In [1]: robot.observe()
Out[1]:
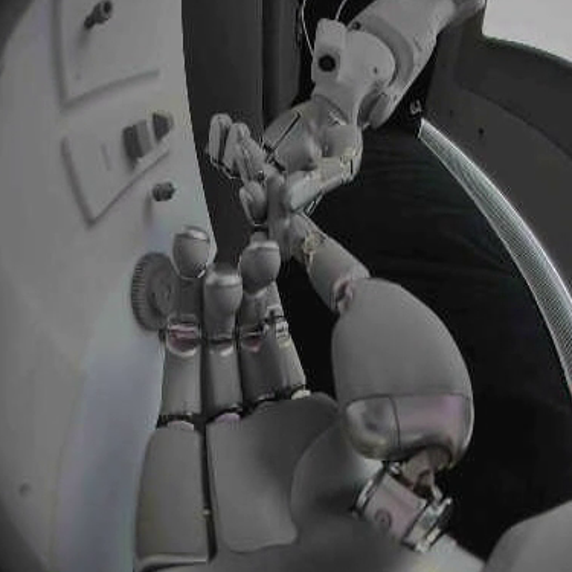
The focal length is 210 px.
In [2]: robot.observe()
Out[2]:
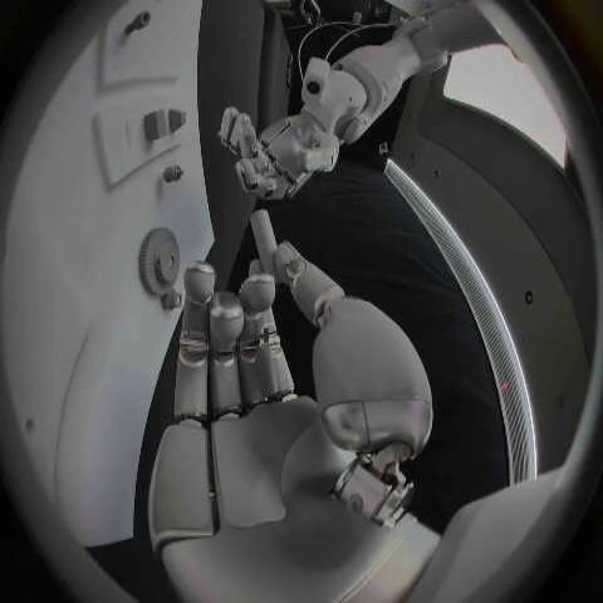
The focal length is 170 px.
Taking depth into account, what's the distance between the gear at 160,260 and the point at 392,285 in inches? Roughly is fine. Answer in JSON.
{"value_in": 45}
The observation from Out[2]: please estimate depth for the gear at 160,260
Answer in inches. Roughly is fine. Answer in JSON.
{"value_in": 5}
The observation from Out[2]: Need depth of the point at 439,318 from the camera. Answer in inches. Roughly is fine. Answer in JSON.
{"value_in": 36}
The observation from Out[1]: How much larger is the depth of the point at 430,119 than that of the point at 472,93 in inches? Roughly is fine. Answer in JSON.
{"value_in": 25}
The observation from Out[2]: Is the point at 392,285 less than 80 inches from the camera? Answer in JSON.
{"value": true}
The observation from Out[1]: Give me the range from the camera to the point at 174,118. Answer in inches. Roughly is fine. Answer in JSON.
{"value_in": 7}
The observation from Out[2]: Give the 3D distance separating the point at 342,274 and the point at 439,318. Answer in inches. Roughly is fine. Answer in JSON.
{"value_in": 29}
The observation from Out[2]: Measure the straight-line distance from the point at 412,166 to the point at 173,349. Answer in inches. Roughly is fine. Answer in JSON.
{"value_in": 101}
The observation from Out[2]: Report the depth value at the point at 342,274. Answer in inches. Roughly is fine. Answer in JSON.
{"value_in": 39}
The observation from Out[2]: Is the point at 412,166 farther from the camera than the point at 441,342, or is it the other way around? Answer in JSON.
{"value": "point at 412,166"}
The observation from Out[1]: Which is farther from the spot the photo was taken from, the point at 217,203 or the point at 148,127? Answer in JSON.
{"value": "point at 217,203"}
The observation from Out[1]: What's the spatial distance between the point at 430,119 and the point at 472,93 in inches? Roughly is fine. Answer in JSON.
{"value_in": 26}
